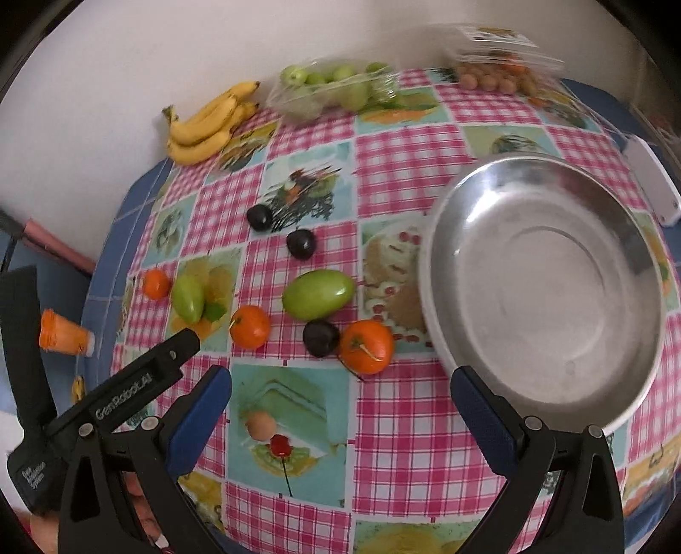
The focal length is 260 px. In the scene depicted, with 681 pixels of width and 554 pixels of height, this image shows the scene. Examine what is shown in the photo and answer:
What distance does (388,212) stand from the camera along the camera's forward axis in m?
0.226

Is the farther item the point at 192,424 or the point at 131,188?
the point at 131,188

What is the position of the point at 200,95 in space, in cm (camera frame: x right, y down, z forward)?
(-27.5, -39.1, 35.2)

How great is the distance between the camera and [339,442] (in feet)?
0.566

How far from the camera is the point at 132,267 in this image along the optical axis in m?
0.364

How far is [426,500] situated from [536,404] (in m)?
0.104

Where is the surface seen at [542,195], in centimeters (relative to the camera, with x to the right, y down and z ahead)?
(18.8, -9.0, 17.6)

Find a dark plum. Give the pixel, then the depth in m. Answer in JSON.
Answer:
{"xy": [320, 338], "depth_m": 0.188}

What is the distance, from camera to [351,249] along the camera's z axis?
226 millimetres

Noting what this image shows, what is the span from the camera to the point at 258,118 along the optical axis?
0.389 metres

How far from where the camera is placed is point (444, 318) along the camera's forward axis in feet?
0.526

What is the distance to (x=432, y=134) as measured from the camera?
241 millimetres

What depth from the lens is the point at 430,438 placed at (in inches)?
6.06

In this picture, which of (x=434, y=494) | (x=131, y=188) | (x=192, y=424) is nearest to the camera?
(x=192, y=424)

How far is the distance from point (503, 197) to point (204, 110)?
502 millimetres

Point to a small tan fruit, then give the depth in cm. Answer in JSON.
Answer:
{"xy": [261, 424], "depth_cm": 17.5}

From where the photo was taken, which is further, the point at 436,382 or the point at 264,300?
the point at 264,300

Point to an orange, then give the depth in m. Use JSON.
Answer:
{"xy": [367, 346], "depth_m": 0.162}

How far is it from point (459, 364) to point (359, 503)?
128 millimetres

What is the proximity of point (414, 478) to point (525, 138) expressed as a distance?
0.351m

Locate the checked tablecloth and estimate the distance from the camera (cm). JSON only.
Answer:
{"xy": [383, 448], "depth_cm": 16.2}
